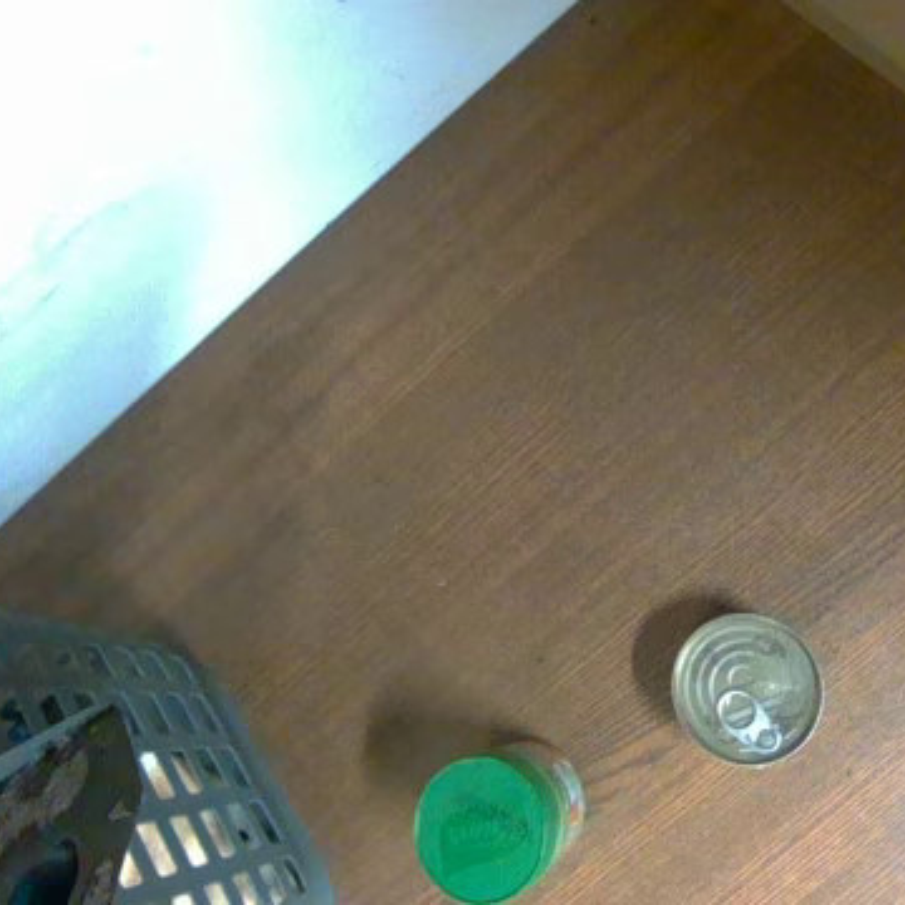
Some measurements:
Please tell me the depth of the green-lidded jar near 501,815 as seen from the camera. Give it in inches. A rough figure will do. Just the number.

15

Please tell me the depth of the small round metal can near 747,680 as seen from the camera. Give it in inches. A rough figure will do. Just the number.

16

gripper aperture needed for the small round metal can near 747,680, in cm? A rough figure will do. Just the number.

7

